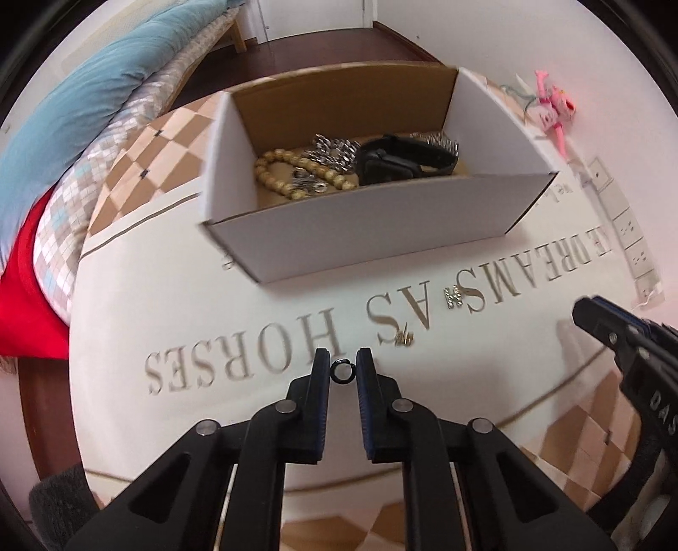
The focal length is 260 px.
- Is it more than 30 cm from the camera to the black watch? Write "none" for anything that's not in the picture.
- nope
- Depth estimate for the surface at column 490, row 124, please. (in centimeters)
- 13.2 cm
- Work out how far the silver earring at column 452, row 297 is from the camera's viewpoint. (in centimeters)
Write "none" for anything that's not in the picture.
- 14.9 cm
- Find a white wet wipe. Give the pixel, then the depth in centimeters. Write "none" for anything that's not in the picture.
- none
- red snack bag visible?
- nope
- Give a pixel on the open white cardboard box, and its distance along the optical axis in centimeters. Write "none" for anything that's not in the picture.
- column 373, row 224, 11.8 cm
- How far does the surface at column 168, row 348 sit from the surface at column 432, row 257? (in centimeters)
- 18.7 cm
